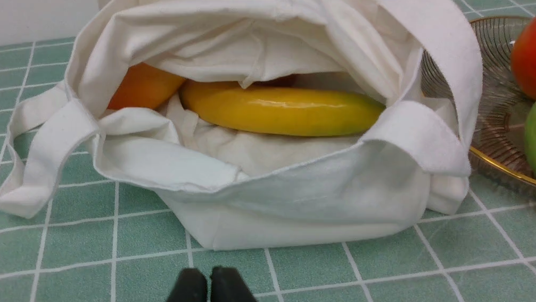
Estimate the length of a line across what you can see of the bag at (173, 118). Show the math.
Physical size ≈ 34.1 cm
Endpoints: (10, 118), (477, 118)
Size in the image = 477 - 10 = 467 px
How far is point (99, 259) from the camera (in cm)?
30.8
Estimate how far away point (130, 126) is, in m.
0.30
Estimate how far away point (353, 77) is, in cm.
30.5
